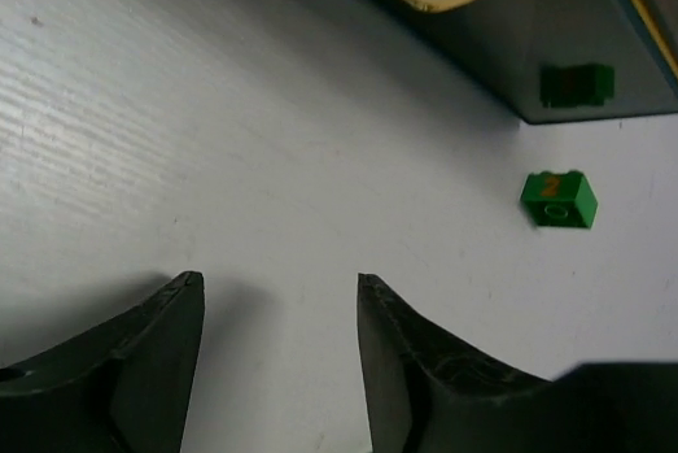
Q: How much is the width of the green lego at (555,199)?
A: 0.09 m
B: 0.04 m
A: B
